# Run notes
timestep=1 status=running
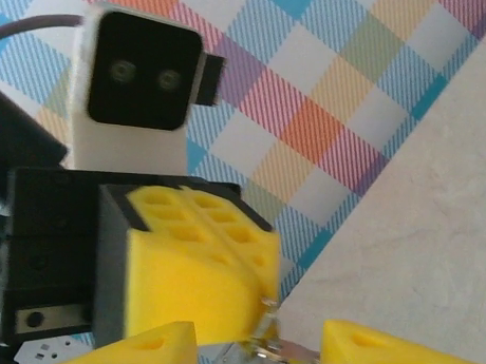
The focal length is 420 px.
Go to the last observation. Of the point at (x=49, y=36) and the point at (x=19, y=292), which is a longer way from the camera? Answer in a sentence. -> For the point at (x=49, y=36) versus the point at (x=19, y=292), the deeper object is the point at (x=49, y=36).
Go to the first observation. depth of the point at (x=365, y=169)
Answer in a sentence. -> The picture puts the point at (x=365, y=169) at a depth of 0.765 m.
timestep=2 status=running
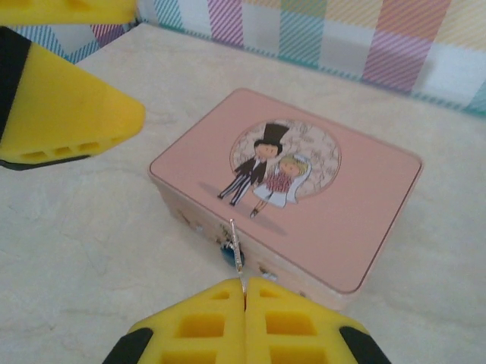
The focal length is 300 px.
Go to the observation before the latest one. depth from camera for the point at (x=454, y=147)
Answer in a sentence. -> Looking through the camera, the point at (x=454, y=147) is about 0.558 m away.
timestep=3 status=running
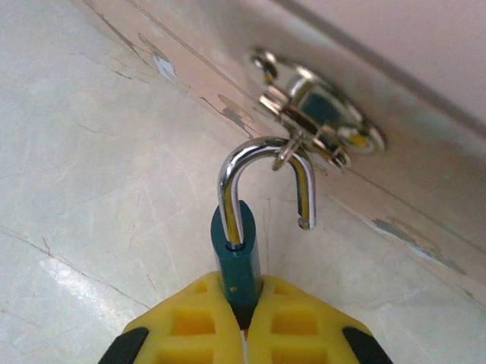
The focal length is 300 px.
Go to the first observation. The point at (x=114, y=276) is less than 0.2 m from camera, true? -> yes
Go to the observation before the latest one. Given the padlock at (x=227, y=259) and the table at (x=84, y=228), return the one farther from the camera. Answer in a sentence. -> Of the pair the padlock at (x=227, y=259) and the table at (x=84, y=228), the one farther out is the table.
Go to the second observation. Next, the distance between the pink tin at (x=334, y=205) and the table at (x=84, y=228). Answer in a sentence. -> A string stretched from the pink tin at (x=334, y=205) to the table at (x=84, y=228) would measure 0.312 m.
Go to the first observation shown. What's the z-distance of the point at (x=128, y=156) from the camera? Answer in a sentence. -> The estimated depth of the point at (x=128, y=156) from the camera is 0.168 m.
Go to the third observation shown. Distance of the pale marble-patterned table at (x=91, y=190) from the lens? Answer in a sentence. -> The camera sees the pale marble-patterned table at (x=91, y=190) at a depth of 0.122 m.
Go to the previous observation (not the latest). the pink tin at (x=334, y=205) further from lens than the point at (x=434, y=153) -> no
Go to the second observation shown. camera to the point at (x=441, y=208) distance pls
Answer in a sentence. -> The z-distance from the camera to the point at (x=441, y=208) is 0.364 m.
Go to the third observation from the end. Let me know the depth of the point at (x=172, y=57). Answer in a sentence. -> The point at (x=172, y=57) has a depth from the camera of 0.159 m.
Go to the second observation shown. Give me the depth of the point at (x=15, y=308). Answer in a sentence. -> The distance between the lens and the point at (x=15, y=308) is 0.329 m.
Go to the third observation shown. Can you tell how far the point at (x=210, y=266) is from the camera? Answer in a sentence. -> Along the camera's viewing axis, the point at (x=210, y=266) is 0.115 m out.
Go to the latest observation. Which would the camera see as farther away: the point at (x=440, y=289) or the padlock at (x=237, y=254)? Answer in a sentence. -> Of the point at (x=440, y=289) and the padlock at (x=237, y=254), the one sitting further away is the point at (x=440, y=289).
